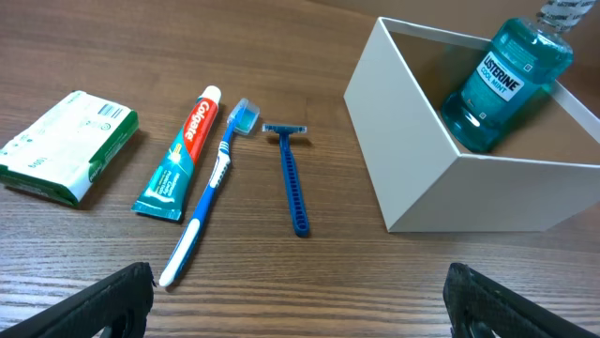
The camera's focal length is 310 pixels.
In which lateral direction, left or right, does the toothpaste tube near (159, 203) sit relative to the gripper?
Left, no doubt.

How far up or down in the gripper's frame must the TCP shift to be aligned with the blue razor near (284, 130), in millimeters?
In the tool frame, the vertical correction needed to align with the blue razor near (284, 130) is 24 millimeters down.

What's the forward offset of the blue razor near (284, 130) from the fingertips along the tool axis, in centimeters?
Looks like 21.0 centimeters.

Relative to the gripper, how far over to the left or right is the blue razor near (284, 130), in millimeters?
16 millimeters to the left, more or less.

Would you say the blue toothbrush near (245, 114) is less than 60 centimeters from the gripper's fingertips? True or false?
True

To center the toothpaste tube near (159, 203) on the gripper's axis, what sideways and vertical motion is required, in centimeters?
It's 10.2 centimeters to the left and 4.7 centimeters down.

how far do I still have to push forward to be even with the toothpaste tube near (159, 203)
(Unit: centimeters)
About 11.7 centimeters, forward only.

